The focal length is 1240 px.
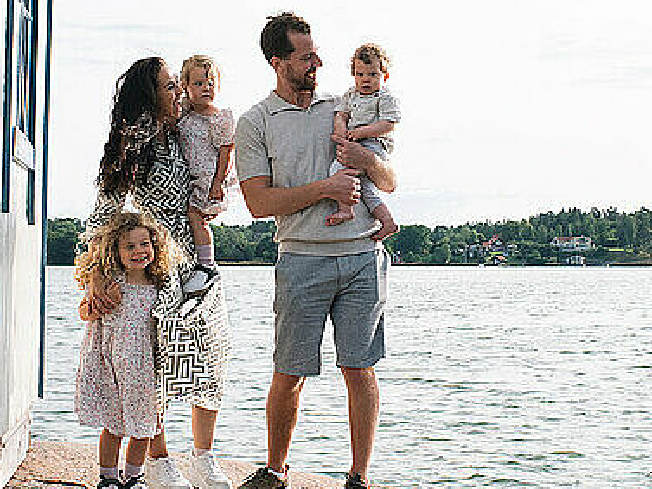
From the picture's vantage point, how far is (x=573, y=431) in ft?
42.1

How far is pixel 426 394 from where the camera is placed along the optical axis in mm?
15279

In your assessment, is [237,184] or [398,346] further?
[398,346]

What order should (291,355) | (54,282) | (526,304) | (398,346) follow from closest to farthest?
(291,355)
(398,346)
(526,304)
(54,282)

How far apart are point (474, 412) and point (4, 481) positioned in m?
8.93

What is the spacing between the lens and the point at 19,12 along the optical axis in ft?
17.2

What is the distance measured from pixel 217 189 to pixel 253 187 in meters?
0.29

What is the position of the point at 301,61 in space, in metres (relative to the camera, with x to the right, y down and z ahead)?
(-0.11, -0.81, 5.42)

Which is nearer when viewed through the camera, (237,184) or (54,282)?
(237,184)

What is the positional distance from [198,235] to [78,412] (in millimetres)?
941

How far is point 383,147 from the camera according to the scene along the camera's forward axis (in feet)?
18.0

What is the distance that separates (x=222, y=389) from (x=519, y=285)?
5594 cm

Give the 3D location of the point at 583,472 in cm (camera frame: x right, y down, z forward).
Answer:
(211, 186, 1015)

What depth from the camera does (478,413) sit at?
1369 centimetres

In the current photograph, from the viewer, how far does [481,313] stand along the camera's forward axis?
35112mm

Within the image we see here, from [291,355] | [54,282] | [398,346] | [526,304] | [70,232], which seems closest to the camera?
[291,355]

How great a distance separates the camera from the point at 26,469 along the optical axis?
620cm

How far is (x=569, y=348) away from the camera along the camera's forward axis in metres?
23.8

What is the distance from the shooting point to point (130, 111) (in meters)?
5.45

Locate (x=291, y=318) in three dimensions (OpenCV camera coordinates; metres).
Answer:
(-0.15, 0.32, 5.40)

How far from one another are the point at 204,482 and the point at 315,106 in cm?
178

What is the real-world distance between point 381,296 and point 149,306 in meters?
1.01
